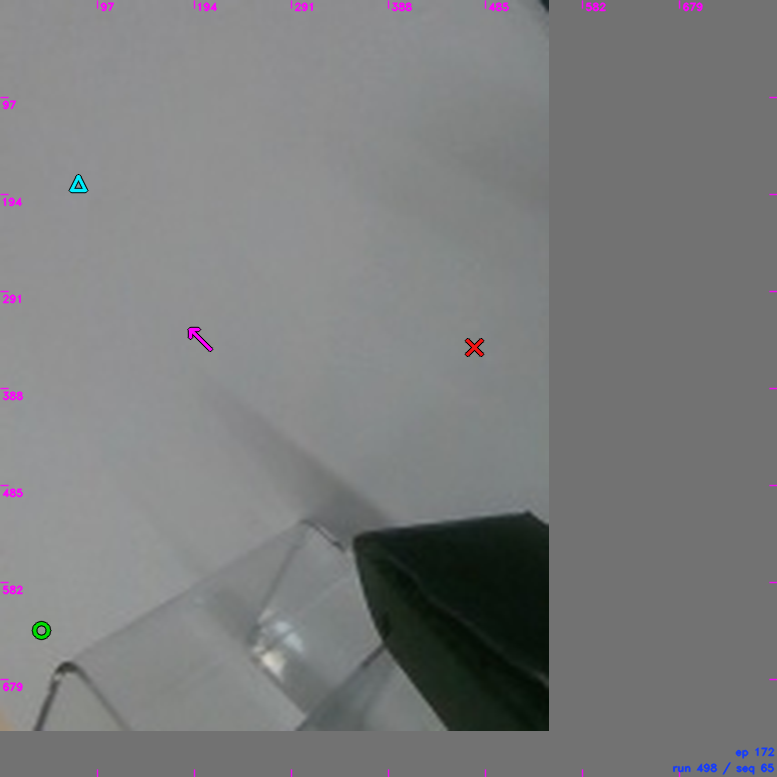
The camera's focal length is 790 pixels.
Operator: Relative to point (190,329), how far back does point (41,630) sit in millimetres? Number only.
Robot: 78
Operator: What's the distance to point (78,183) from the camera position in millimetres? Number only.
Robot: 280
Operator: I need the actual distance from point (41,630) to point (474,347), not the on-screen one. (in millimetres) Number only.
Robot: 225
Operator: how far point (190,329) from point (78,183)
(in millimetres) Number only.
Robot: 71
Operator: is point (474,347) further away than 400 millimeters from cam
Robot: No.
